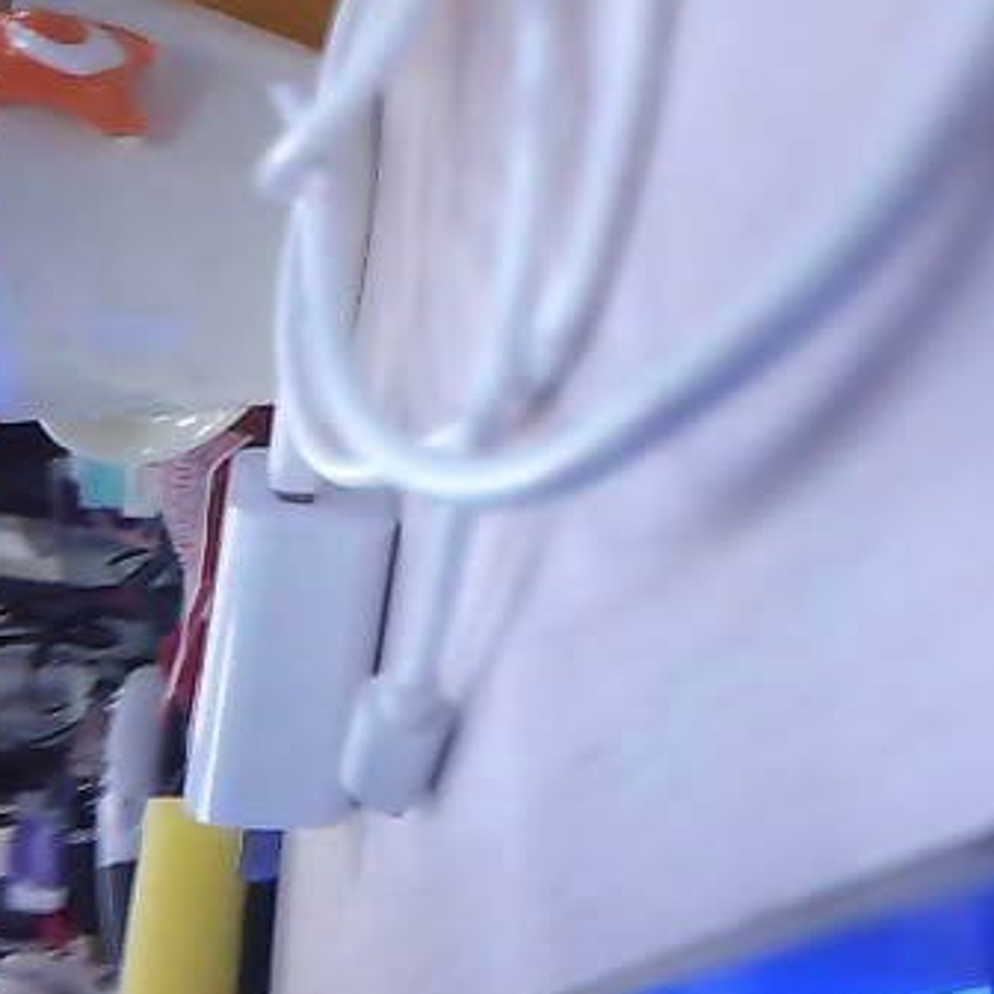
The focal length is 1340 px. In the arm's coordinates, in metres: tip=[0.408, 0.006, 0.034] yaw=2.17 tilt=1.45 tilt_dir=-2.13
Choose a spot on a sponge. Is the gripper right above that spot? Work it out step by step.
Sponge: at (176, 942)
Going straight down, the gripper lands at: (591, 883)
Offset right in the image ≈ -0.243 m
Offset up in the image ≈ 0.035 m (measured in the arm's xy plane; from this camera angle, the point appears below the landing spot)
Image right, in the arm's axes = (cos(yaw), sin(yaw)) = (cos(2.17), sin(2.17)) = (-0.564, 0.826)
Image up, in the arm's axes = (-sin(yaw), cos(yaw)) = (-0.826, -0.564)
Move = offset right × image right + offset up × image up = -0.243 × (-0.564, 0.826) + 0.035 × (-0.826, -0.564) = (0.108, -0.220) m
New position = tip + move = (0.408, 0.006) + (0.108, -0.220) = (0.516, -0.214) m
Length of the move = √(0.108² + (-0.220)²) = 0.245 m
Lined up (within 0.02 m)? 0.245 ≥ 0.02, so no
